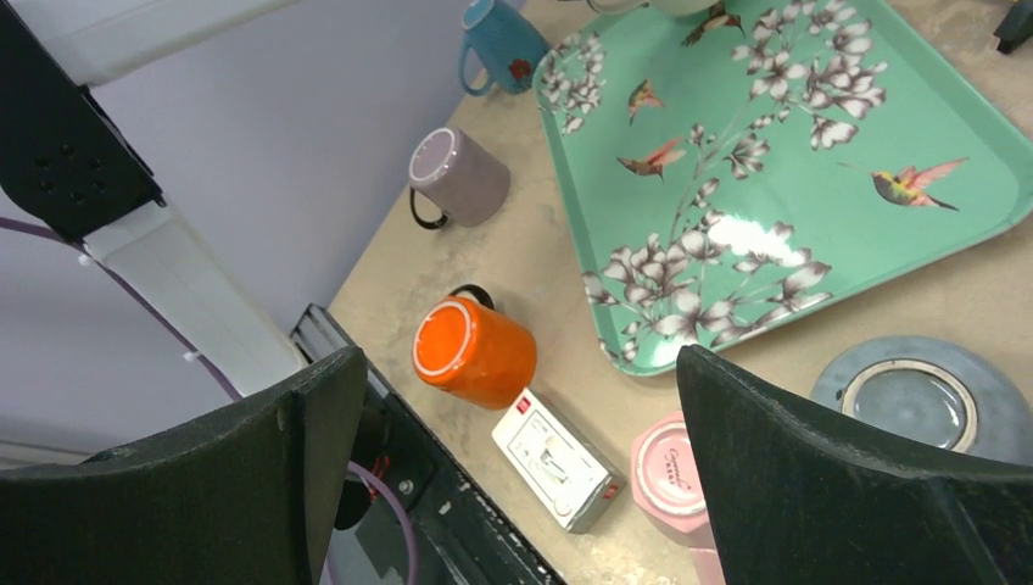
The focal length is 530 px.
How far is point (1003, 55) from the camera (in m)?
0.362
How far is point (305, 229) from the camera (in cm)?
73.6
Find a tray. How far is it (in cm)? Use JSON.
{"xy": [719, 127], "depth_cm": 47.3}
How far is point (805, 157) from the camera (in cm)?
41.3
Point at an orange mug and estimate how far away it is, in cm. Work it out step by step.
Pixel: (475, 350)
Opposite edges: (441, 387), (507, 317)
Size in pixels = √((507 - 441)² + (387 - 317)²) = 96 px
Actual size ≈ 8.6 cm
Distance from the camera = focal length · actual size / size in pixels = 530 · 8.6 / 96 = 47.5 cm
